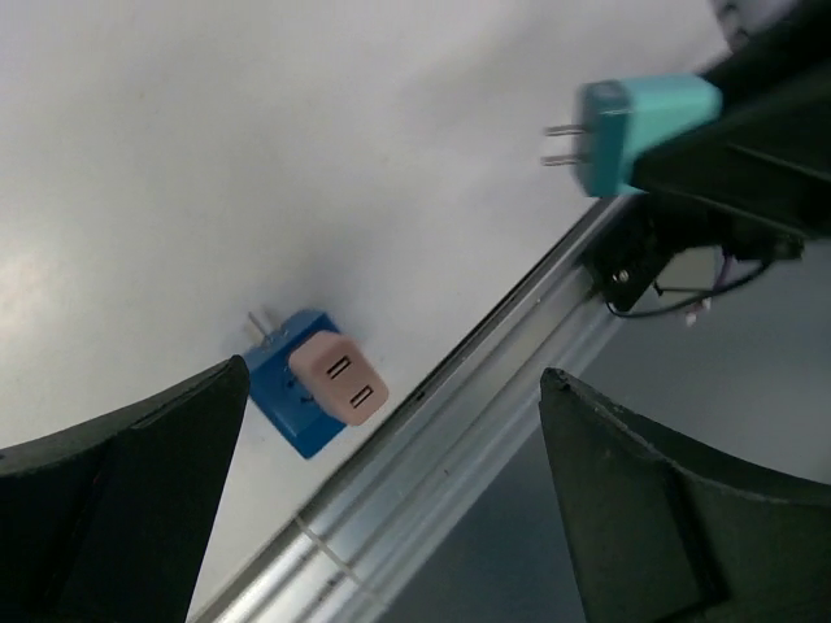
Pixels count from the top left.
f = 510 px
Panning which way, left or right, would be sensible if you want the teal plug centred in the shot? right
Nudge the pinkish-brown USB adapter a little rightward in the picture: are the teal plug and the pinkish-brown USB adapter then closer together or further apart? closer together
